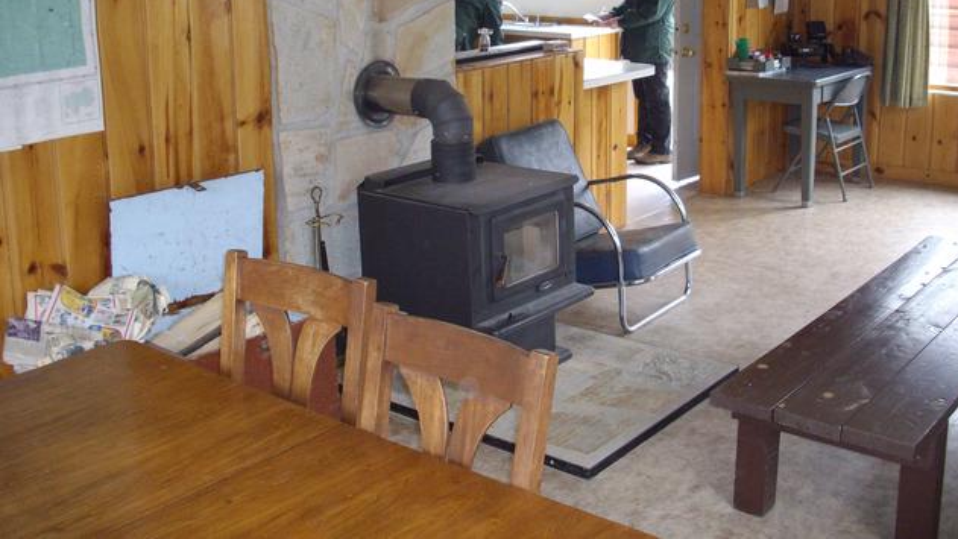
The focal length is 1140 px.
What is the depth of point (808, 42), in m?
6.63
